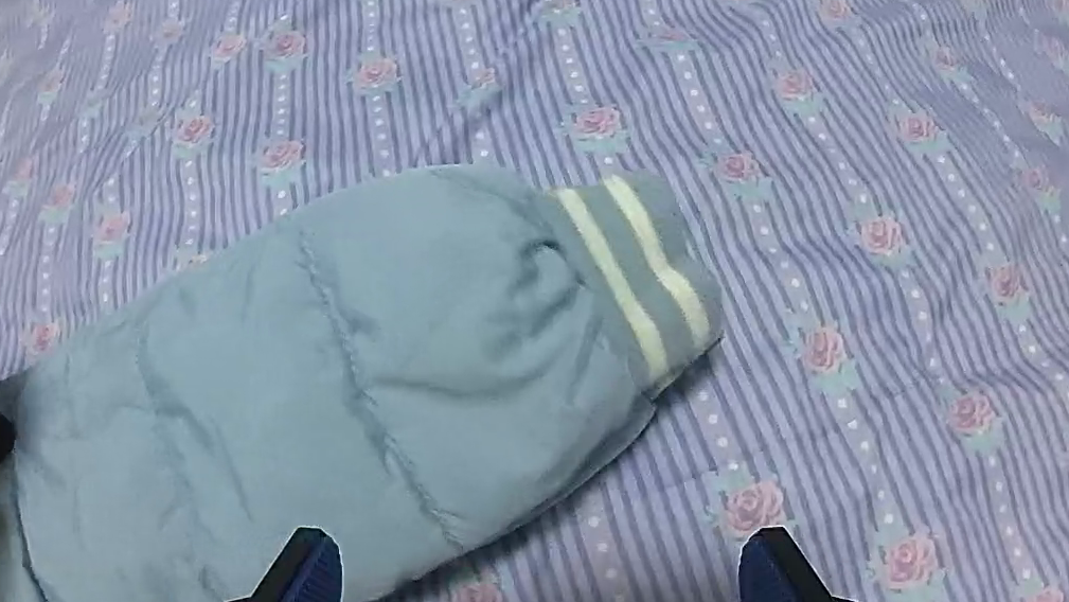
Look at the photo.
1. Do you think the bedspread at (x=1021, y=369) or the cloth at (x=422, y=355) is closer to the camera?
The cloth.
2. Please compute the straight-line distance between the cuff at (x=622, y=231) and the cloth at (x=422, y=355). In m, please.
0.072 m.
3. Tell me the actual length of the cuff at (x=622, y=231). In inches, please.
2.5 in.
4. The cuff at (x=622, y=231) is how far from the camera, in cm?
19.8 cm.
